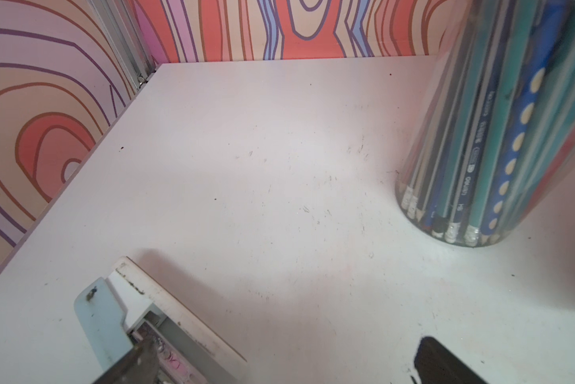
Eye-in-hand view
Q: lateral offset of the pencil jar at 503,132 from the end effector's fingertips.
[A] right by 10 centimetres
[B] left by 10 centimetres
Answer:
[A] right by 10 centimetres
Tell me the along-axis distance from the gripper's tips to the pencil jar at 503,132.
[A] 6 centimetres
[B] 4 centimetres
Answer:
[A] 6 centimetres
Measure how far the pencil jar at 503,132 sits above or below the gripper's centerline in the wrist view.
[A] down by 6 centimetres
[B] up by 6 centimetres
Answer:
[B] up by 6 centimetres
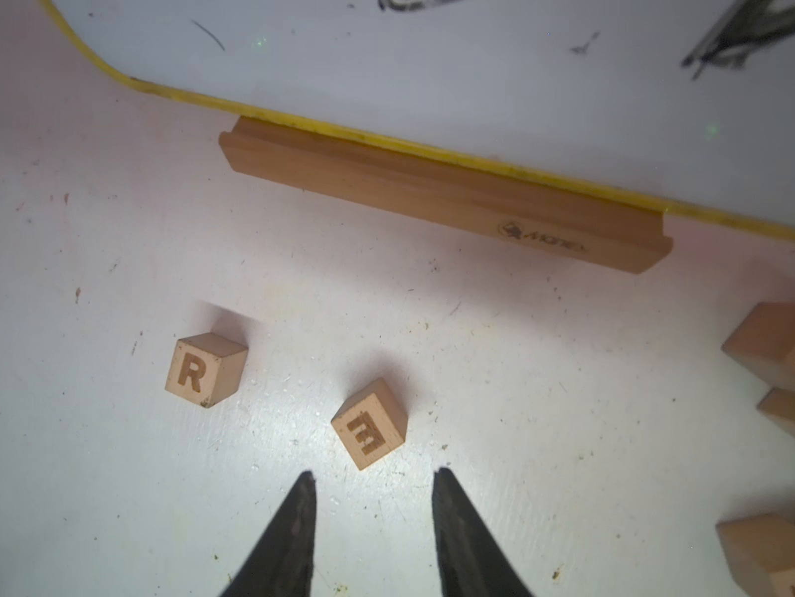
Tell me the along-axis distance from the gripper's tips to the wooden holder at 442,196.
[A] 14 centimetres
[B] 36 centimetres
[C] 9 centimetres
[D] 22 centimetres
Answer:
[C] 9 centimetres
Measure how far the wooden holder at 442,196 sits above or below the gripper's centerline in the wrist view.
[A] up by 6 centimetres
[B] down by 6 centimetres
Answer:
[A] up by 6 centimetres
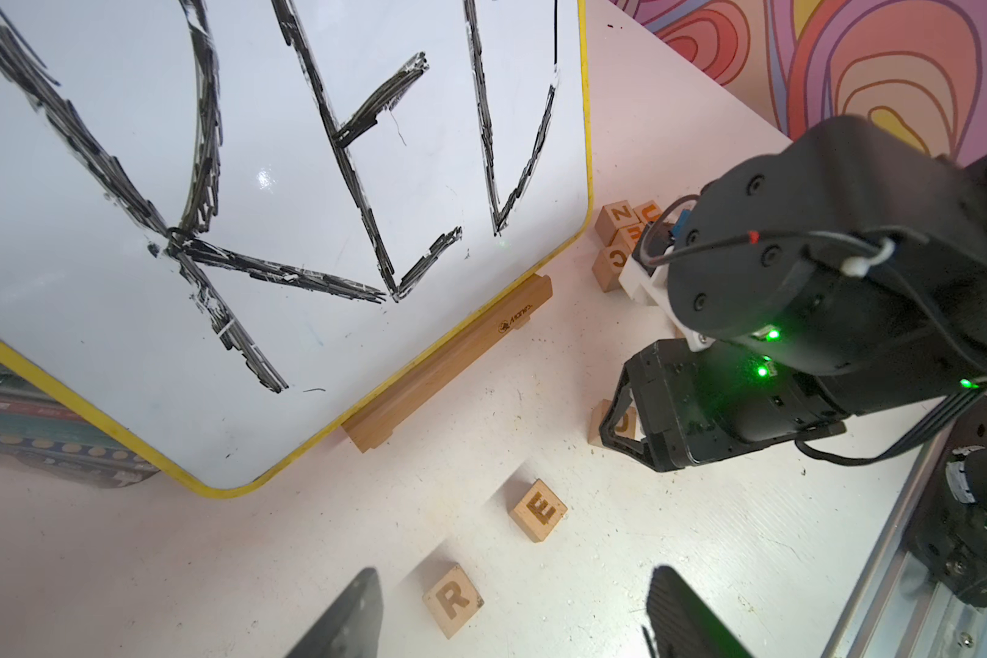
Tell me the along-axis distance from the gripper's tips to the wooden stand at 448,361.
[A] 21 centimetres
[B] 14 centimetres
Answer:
[A] 21 centimetres
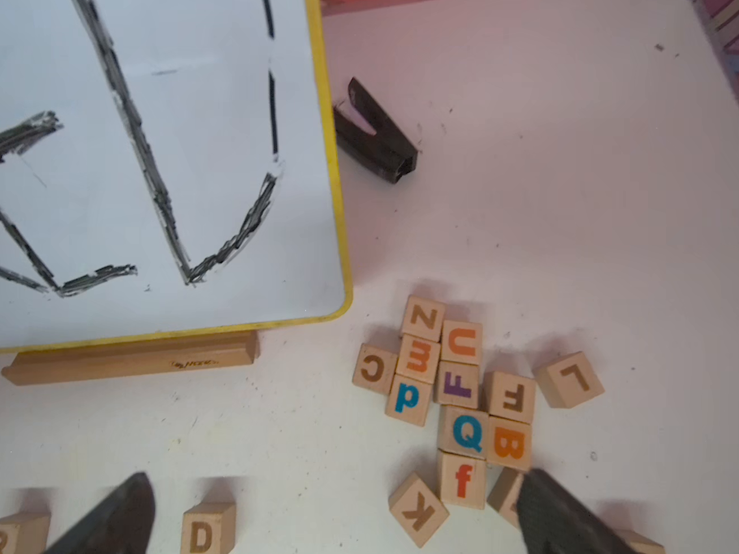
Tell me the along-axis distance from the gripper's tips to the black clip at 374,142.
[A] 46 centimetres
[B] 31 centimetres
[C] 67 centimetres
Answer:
[B] 31 centimetres
